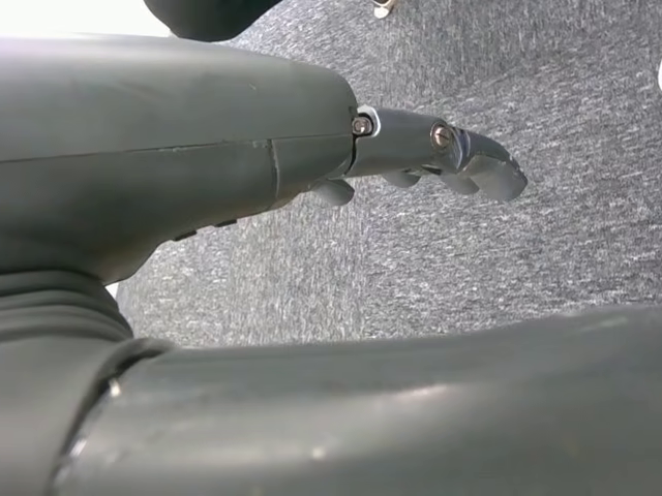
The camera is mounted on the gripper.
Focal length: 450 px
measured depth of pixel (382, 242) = 51.2 cm.
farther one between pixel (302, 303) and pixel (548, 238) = Pixel (302, 303).
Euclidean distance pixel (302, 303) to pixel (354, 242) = 11.2 cm.
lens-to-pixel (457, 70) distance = 48.2 cm.
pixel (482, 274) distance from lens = 44.2 cm.
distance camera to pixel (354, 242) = 53.4 cm.
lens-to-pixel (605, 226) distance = 37.8 cm.
